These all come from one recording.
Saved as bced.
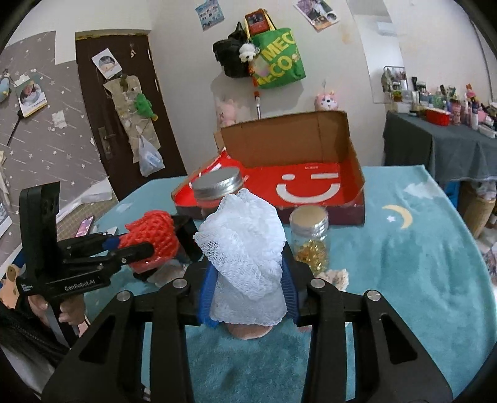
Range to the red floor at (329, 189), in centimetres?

35.9 centimeters

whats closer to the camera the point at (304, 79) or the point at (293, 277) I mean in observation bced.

the point at (293, 277)

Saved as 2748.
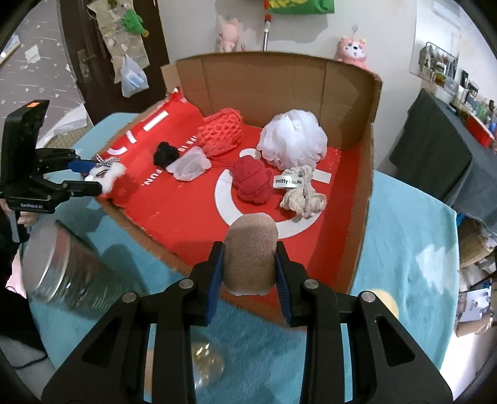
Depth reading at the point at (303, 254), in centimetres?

17.9 centimeters

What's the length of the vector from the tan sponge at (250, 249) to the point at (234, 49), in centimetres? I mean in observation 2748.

129.3 centimeters

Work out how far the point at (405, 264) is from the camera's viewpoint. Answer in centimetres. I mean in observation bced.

16.4 centimeters

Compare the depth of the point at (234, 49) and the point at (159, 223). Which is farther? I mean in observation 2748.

the point at (234, 49)

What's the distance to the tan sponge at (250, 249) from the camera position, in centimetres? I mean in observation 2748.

10.1 centimeters

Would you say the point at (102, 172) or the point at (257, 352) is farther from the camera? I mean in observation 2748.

the point at (102, 172)

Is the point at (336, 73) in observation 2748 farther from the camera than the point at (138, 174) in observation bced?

no

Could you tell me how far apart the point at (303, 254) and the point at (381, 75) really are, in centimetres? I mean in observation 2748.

109.0 centimeters

